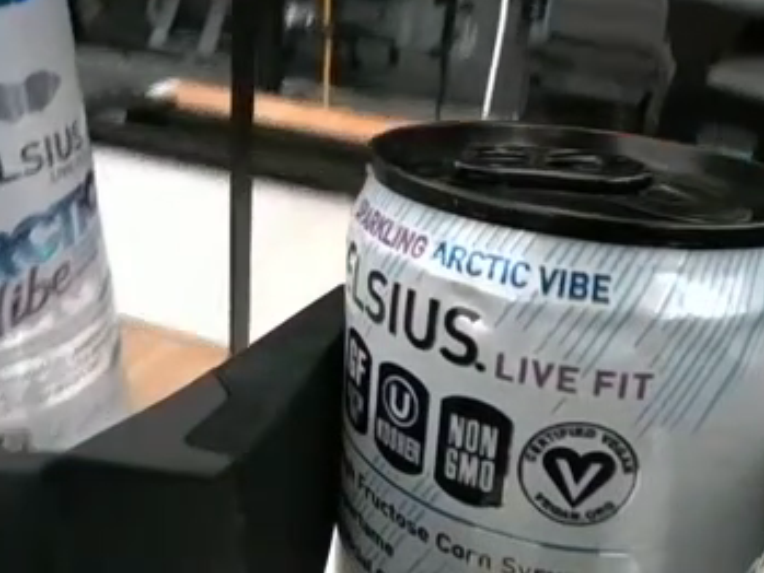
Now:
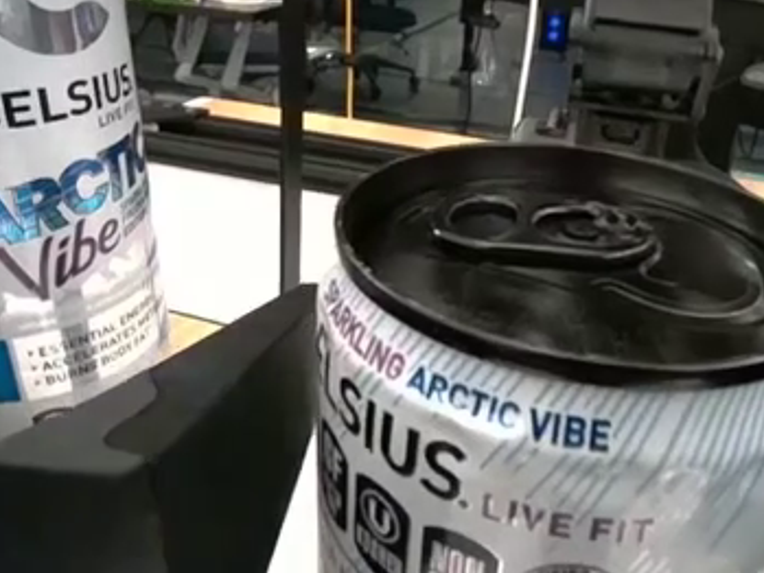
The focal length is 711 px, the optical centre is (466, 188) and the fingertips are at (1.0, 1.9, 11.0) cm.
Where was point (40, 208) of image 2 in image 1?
out of view
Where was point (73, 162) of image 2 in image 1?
[26, 217]
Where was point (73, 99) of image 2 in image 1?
[26, 160]
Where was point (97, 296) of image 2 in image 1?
[50, 332]
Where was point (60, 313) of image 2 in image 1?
[15, 350]
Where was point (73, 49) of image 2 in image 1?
[25, 115]
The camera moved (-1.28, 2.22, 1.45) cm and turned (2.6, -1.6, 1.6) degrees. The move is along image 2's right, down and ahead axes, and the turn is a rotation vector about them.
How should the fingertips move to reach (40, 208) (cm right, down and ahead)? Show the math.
Match in image 1: out of view, so can't triangulate
Estimated depth ≈ 14.7 cm
Right of the camera = (x - centre x) × depth / focal length = (40 - 466) × 14.7 / 711 = -8.8 cm
Down from the camera = (y - centre y) × depth / focal length = (208 - 188) × 14.7 / 711 = 0.4 cm
From the fingertips = (right, down, depth) - fingertips = (-8.8, 0.4, 14.7) - (1.0, 1.9, 11.0) = (-9.8, -1.5, 3.7) cm
Is that point where the fingertips would close? no
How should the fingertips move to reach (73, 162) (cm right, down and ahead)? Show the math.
Match in image 1: (26, 217)
Lens distortion: small
With the camera's turn undone = (26, 217) rotated by (-2.6, 1.6, -1.6) degrees = (53, 260)
Shift in y = 260 - 162 = 98 px
Pixels from centre = 260 - 188 = 72 px
Depth = (focal length × move down - pixels from centre × move ahead) / shift = (711 × 2.22 - 72 × 1.45) / 98 = (1578.42 - 104.4) / 98 = 1474.02 / 98 = 15.0 cm
Right of the camera = (x - centre x) × depth / focal length = (73 - 466) × 15.0 / 711 = -8.3 cm
Down from the camera = (y - centre y) × depth / focal length = (162 - 188) × 15.0 / 711 = -0.5 cm
From the fingertips = (right, down, depth) - fingertips = (-8.3, -0.5, 15.0) - (1.0, 1.9, 11.0) = (-9.3, -2.4, 4.0) cm
Is that point where the fingertips would close? no
